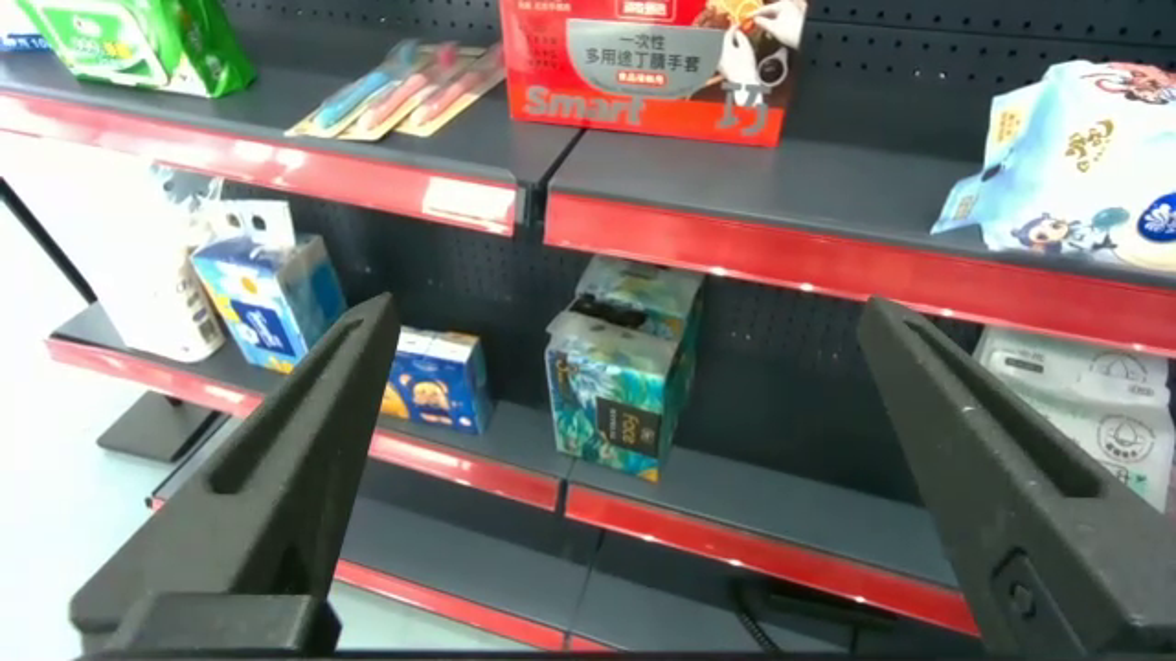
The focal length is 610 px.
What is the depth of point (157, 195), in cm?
67.6
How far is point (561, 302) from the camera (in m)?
0.845
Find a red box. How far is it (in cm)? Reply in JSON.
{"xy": [664, 67], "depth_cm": 47.1}
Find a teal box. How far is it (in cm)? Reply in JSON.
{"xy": [271, 285], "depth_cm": 69.0}
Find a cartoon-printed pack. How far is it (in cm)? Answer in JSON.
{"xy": [1072, 193], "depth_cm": 34.6}
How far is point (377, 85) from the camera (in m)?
0.556
